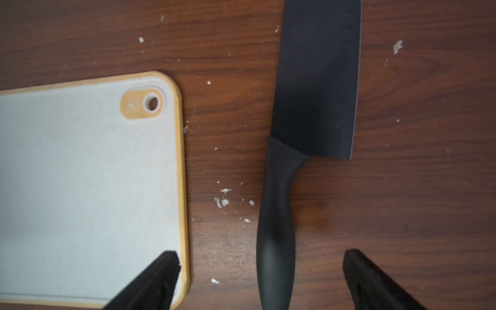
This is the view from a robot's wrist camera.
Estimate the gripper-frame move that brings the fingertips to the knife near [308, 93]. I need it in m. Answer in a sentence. To land the fingertips on the knife near [308, 93], translate the gripper 0.047 m to the right, 0.066 m up and 0.093 m forward.
